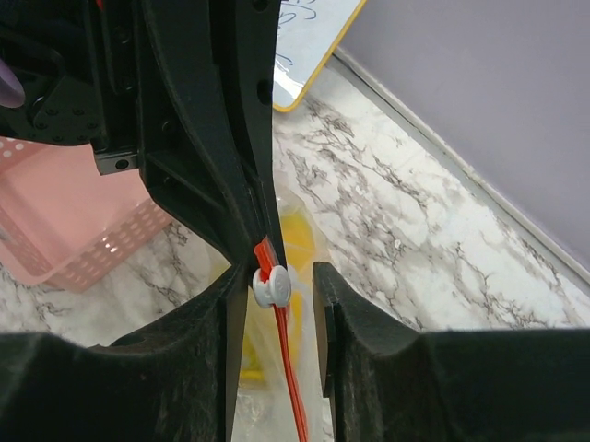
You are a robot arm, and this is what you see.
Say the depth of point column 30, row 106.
Depth: 20.1 cm.

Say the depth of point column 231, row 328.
Depth: 11.2 cm.

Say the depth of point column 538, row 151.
Depth: 44.6 cm.

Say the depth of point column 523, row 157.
Depth: 46.7 cm.

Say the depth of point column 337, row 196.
Depth: 47.9 cm.

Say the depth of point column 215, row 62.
Depth: 13.9 cm.

